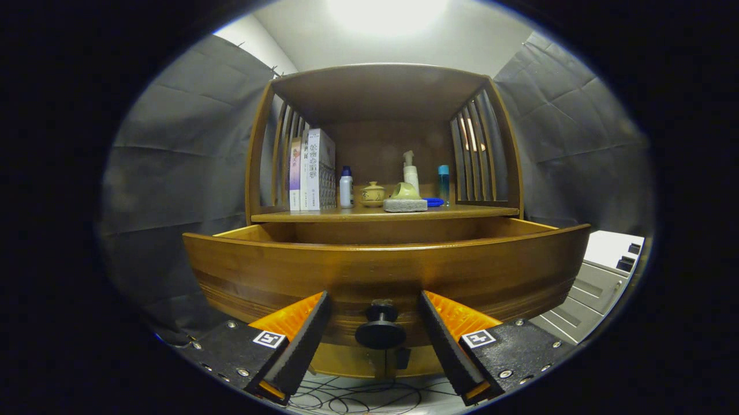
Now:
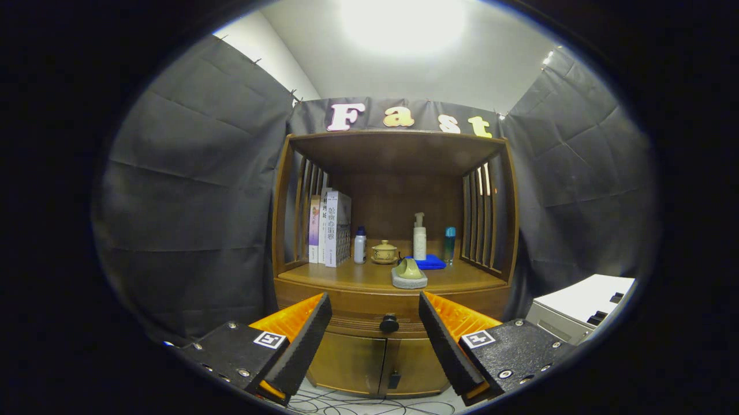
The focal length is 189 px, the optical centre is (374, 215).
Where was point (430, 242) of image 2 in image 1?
[422, 185]
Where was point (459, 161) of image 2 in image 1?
[444, 98]
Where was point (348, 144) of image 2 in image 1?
[330, 83]
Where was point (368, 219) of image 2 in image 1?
[354, 165]
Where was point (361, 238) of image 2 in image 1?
[347, 179]
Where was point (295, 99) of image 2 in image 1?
[276, 74]
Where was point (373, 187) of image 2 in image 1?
[357, 134]
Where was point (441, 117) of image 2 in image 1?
hidden
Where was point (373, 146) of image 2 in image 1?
[355, 82]
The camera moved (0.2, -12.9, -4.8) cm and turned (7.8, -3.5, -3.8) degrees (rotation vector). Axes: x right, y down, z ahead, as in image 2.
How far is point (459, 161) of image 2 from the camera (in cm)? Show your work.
Match in image 1: (444, 98)
Lens distortion: too large to triangulate
Estimated depth ~ 52.0 cm
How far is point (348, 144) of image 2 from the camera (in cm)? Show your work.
Match in image 1: (330, 83)
Lens distortion: too large to triangulate
Estimated depth ~ 45.2 cm
